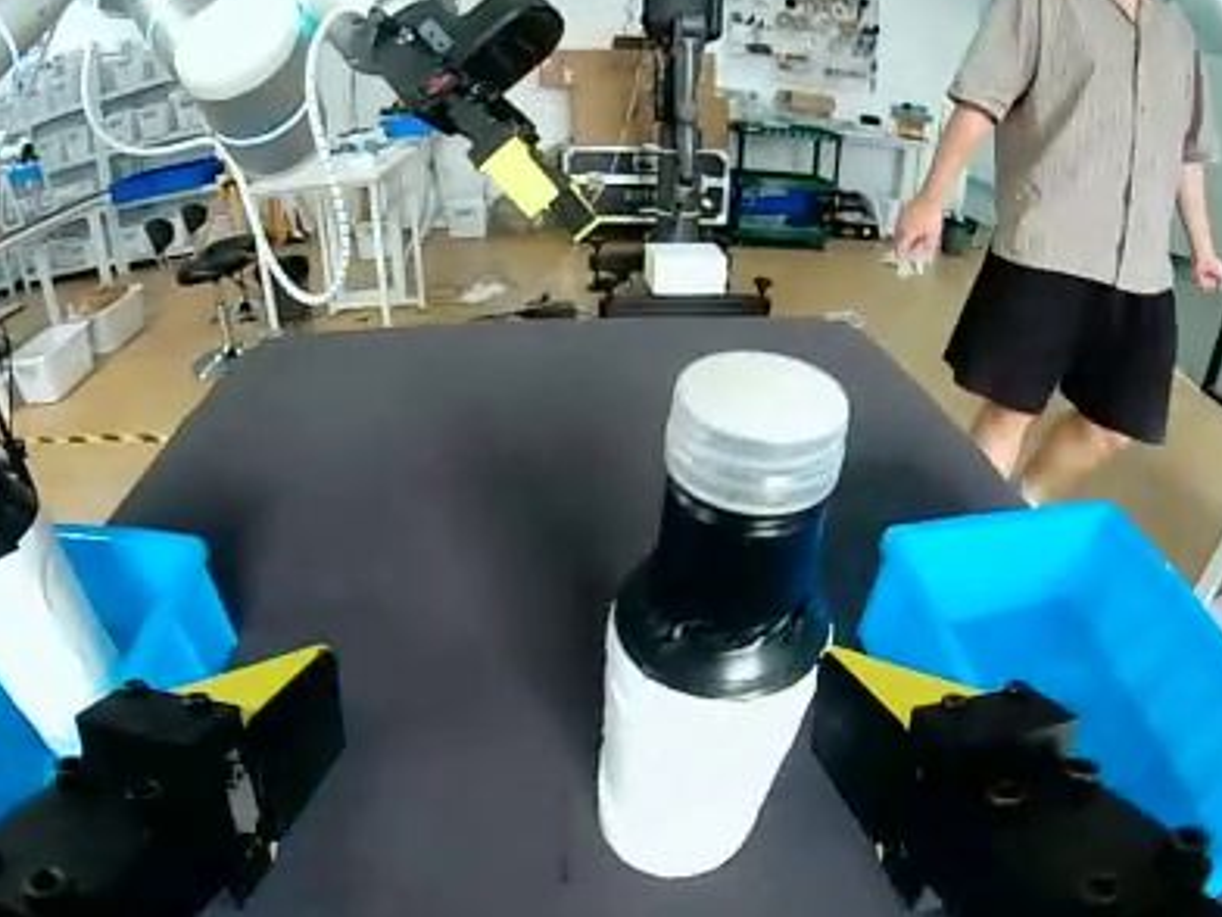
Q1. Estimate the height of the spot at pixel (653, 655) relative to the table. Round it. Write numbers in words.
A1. Thirteen centimetres.

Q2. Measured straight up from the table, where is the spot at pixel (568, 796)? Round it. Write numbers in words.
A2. Zero centimetres.

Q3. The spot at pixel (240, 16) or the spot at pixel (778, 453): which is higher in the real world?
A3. The spot at pixel (240, 16).

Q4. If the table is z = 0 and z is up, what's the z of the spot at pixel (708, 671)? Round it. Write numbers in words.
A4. Thirteen centimetres.

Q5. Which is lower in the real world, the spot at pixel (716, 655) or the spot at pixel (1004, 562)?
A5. The spot at pixel (1004, 562).

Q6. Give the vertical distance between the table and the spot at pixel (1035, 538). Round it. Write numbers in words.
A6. Six centimetres.

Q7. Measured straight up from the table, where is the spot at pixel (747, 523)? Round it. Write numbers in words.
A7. Eighteen centimetres.

